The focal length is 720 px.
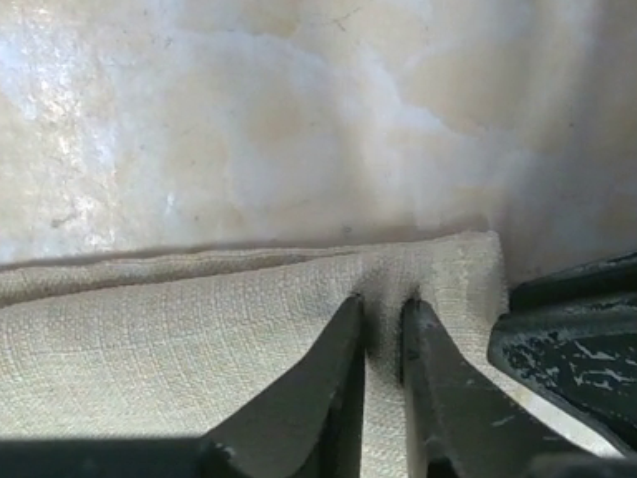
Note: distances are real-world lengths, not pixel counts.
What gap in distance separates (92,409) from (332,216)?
0.070 meters

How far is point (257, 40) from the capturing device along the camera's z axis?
13.9 centimetres

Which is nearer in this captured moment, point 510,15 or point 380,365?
point 510,15

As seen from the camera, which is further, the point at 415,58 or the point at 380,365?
the point at 380,365

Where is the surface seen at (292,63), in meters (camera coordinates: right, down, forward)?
(-0.005, -0.034, 0.140)

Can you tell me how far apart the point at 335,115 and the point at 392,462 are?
0.273 feet

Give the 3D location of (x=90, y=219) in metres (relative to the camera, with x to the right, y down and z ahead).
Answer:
(-0.049, -0.004, 0.159)

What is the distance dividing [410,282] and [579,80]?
5.4cm

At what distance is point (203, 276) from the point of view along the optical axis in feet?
0.529

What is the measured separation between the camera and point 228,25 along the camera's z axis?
138mm

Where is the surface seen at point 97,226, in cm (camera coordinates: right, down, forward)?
(-4.7, -0.3, 16.0)

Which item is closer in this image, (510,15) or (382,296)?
(510,15)

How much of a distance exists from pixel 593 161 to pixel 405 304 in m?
0.049

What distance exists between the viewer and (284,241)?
157mm

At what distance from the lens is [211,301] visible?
0.512 ft

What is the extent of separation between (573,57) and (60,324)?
12.0 centimetres

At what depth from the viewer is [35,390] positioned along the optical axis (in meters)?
0.165

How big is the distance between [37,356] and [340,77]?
0.089 metres

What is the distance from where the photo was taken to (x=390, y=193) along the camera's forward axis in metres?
0.150

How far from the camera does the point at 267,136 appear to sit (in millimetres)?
147

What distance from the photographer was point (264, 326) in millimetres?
156
